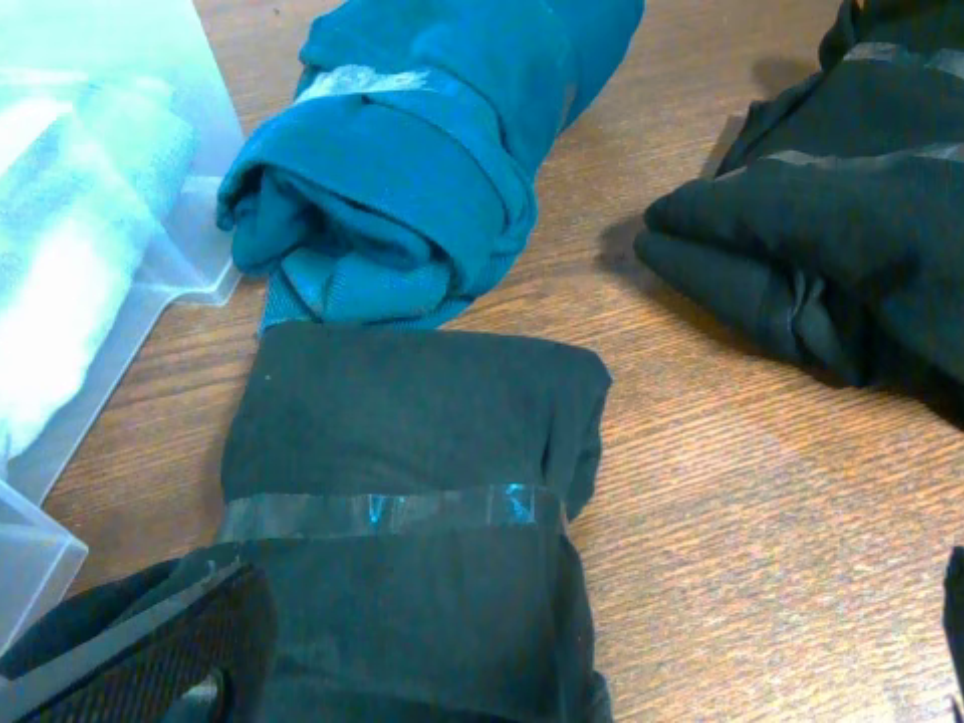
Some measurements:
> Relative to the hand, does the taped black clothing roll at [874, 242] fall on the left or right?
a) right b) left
a)
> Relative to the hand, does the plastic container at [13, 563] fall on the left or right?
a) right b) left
b)
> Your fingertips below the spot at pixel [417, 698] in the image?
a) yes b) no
b)
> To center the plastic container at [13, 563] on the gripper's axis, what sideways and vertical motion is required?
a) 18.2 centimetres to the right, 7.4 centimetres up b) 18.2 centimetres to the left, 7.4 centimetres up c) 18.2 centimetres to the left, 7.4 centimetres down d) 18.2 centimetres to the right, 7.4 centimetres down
c)
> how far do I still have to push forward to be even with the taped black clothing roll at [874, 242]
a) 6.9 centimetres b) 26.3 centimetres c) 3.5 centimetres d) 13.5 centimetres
d)
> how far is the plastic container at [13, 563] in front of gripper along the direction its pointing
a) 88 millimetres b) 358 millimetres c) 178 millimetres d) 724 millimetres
a)
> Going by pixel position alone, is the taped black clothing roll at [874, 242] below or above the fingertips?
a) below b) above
b)
